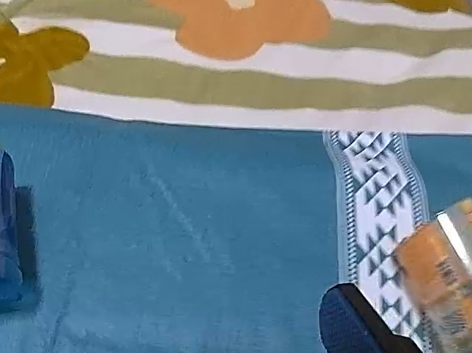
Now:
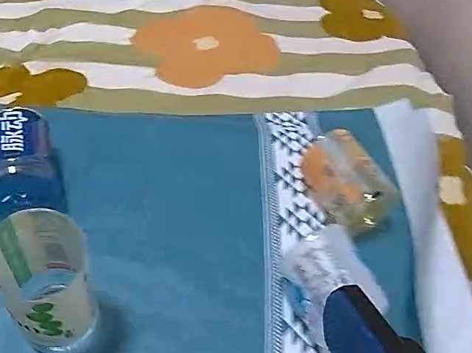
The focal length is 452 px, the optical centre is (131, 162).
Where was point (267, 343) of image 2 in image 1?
out of view
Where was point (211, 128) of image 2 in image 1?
[263, 159]
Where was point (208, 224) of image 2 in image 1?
[254, 334]
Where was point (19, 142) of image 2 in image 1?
out of view
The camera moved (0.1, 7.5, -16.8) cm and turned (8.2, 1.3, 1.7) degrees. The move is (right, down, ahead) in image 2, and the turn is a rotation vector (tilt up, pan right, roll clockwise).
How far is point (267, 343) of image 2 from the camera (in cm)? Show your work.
In image 1: out of view, so can't triangulate
Estimated depth: about 31.3 cm
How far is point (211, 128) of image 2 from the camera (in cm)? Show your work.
In image 1: (263, 159)
Lens distortion: small
With the camera's turn undone = (263, 159) rotated by (-8.2, -1.3, -1.7) degrees = (254, 220)
Parallax in y = 220 - 128 = 92 px
Pixels from centre = 220 - 162 = 58 px
Depth = (focal length * move down - pixels from centre * move ahead) / parallax = (452 * 7.5 - 58 * (-16.8)) / 92 = (3390 - (-974.4)) / 92 = 4364.4 / 92 = 47.4 cm
